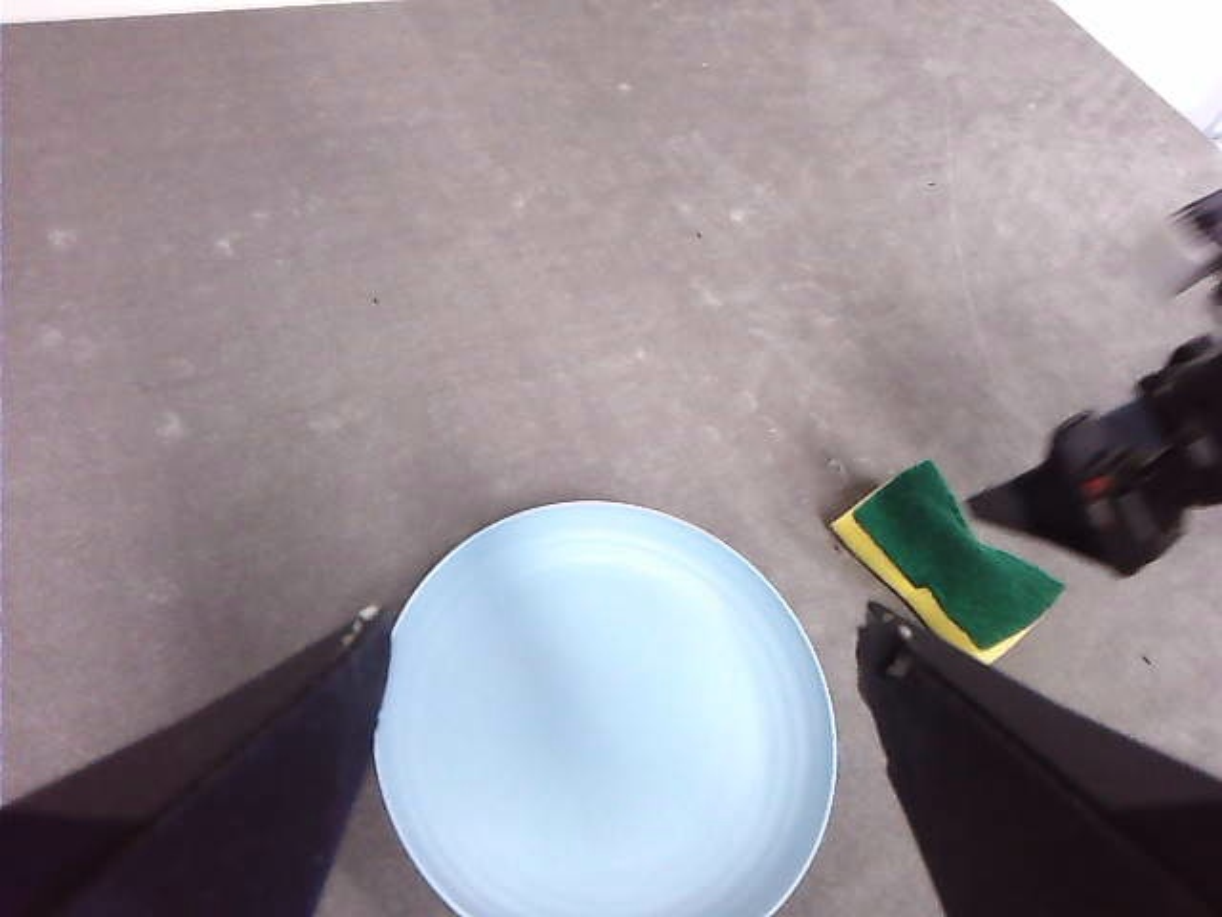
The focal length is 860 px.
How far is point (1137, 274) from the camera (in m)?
0.701
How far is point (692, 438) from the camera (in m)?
0.505
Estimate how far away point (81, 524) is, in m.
0.395
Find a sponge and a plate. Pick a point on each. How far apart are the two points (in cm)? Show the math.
Sponge: at (949, 558), depth ≈ 45.8 cm
Plate: at (602, 717), depth ≈ 39.5 cm
Gap in the image plane ≈ 19.2 cm
Depth gap = 45.8 − 39.5 = 6.3 cm
Total distance = √(gap in the image plane² + depth gap²) = √(19.2² + 6.3²) = 20.2 cm
